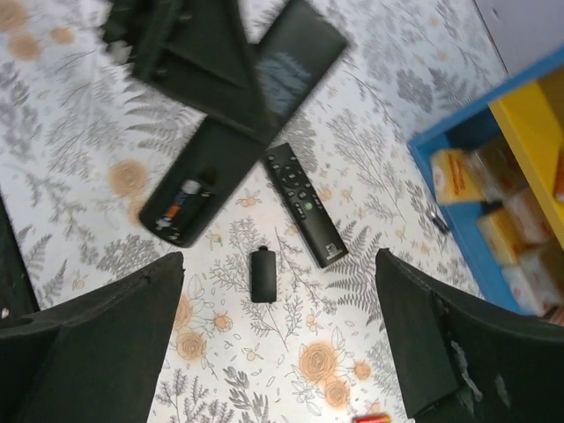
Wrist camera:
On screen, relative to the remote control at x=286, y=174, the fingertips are lower.
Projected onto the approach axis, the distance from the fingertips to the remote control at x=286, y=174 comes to 0.213 m.
